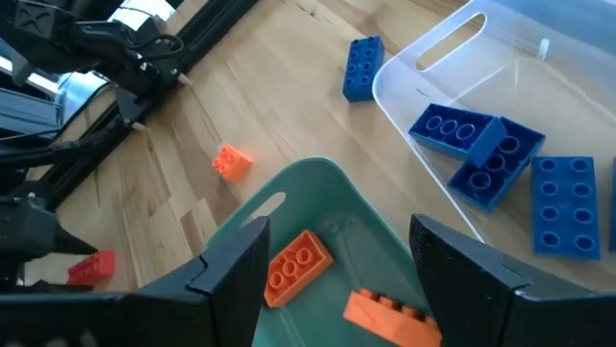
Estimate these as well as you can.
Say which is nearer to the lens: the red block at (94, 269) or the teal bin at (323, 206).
teal bin
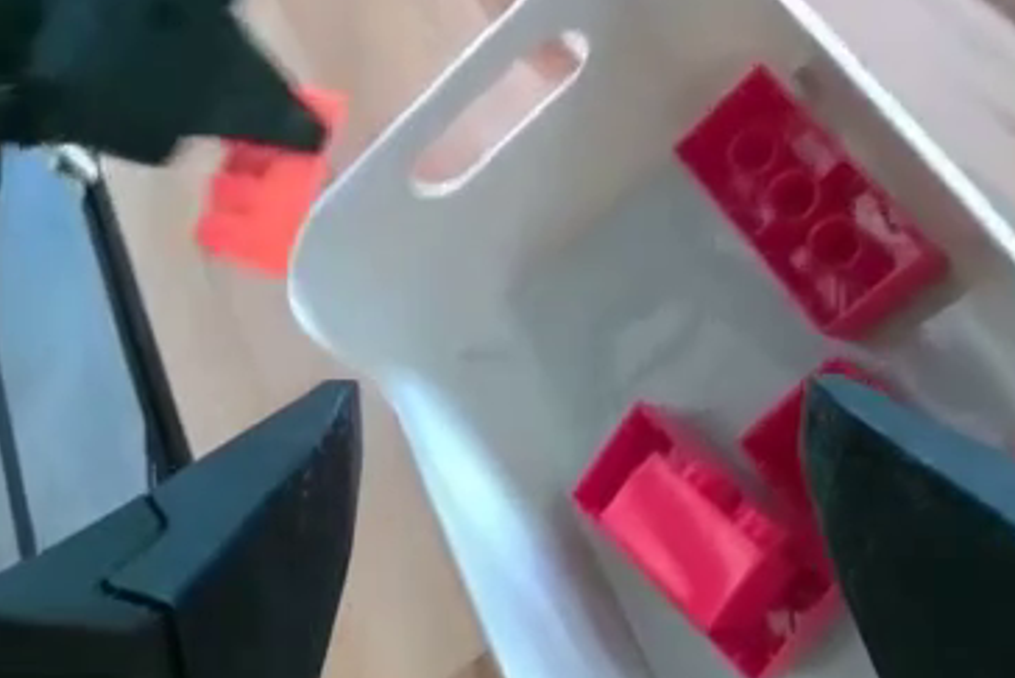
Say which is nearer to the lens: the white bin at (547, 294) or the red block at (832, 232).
red block
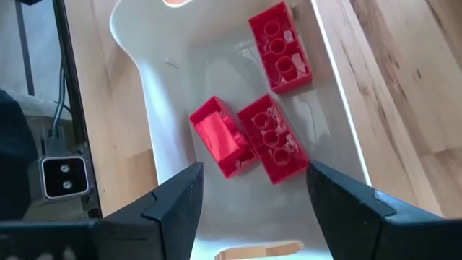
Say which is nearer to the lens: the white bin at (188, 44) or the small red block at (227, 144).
small red block
